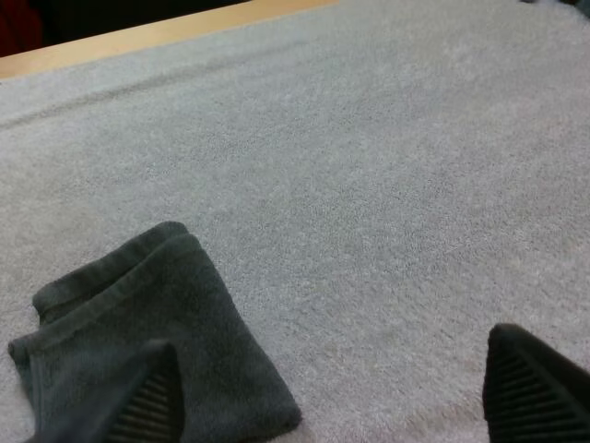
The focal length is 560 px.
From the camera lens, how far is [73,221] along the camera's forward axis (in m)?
0.35

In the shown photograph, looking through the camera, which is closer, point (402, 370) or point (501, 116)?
point (402, 370)

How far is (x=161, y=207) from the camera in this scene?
0.36 metres

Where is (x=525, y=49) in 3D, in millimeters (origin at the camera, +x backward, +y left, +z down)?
(-439, -172, -141)

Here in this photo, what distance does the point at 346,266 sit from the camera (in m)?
0.32

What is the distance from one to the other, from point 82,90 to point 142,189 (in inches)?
5.21

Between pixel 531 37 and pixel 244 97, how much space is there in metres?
0.23

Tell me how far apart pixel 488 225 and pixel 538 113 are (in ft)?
0.38

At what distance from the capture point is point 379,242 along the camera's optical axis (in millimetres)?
325

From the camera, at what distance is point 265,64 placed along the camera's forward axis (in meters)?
0.45

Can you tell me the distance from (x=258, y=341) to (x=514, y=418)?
21.0 cm

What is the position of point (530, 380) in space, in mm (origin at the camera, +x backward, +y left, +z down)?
(-81, -32, 21)

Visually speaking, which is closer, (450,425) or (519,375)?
(519,375)

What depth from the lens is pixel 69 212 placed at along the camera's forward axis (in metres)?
0.36

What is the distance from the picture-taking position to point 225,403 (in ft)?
0.84

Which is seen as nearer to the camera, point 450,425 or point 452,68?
point 450,425

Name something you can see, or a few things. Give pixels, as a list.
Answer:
- folded towel (139, 342)

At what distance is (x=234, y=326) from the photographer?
28.0cm
